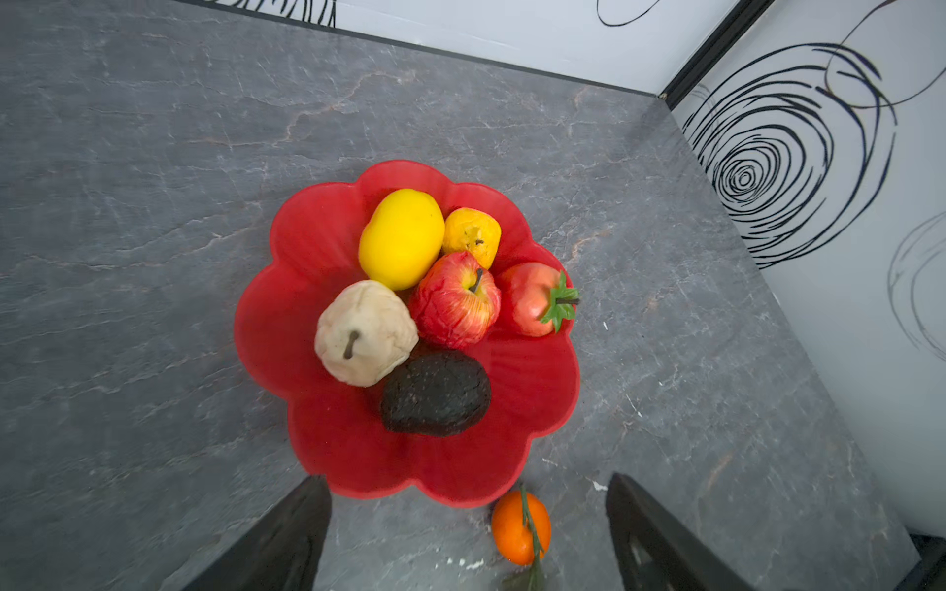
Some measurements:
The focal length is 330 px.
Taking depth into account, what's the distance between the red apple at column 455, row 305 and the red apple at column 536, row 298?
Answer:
About 3in.
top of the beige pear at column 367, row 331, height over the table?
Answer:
About 3in.
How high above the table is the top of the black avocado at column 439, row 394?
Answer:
About 2in.
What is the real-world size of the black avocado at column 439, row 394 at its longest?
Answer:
About 3in.
